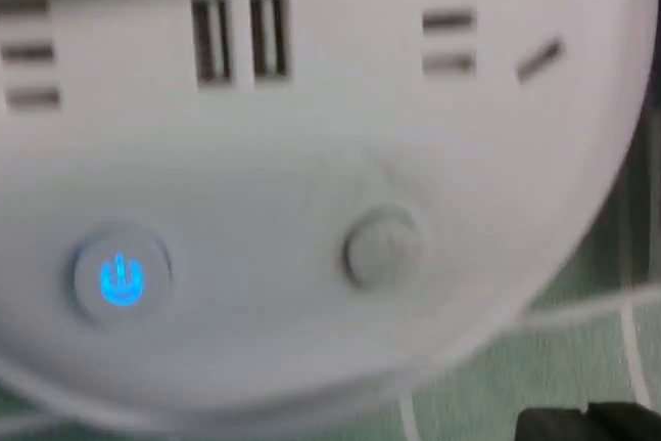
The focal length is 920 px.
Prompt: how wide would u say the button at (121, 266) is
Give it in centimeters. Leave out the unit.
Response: 1.5

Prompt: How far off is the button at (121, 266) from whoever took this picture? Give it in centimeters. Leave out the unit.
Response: 14.3

